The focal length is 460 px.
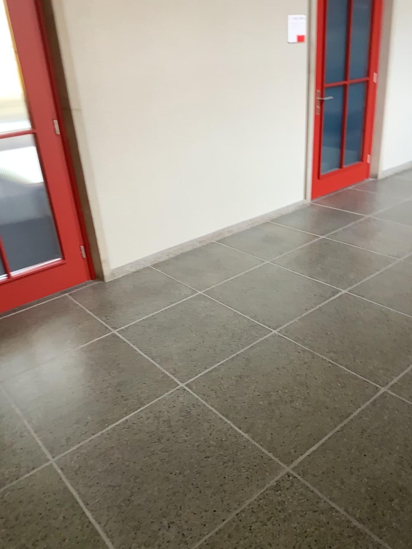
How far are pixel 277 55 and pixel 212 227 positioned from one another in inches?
61.0

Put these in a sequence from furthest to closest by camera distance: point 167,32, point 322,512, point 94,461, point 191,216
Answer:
point 191,216
point 167,32
point 94,461
point 322,512

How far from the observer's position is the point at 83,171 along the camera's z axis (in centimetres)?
307

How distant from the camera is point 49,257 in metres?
3.15

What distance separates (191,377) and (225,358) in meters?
0.23

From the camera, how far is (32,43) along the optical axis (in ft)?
8.78

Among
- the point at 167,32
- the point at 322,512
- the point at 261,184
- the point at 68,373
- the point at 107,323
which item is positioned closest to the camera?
the point at 322,512

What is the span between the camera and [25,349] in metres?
2.64

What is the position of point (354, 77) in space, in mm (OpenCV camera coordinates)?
(1541, -2050, 4777)

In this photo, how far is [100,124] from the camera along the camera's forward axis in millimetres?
3039

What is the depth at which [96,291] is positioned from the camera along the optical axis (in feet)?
10.6

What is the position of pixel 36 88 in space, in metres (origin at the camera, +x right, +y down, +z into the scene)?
(-1.03, -1.12, 2.76)

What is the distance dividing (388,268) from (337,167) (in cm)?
195

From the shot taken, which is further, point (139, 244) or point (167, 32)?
point (139, 244)

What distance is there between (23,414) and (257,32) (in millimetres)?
3263

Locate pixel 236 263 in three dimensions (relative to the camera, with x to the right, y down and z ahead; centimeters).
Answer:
(22, -7, 351)

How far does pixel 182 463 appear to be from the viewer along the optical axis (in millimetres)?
1836

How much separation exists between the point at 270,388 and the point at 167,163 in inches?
78.3

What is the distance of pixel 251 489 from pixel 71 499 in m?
0.68

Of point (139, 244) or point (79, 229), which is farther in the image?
point (139, 244)

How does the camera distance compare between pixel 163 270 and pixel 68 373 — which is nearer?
pixel 68 373

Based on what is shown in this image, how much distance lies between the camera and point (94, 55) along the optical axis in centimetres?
288

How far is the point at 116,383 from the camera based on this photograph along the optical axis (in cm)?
232
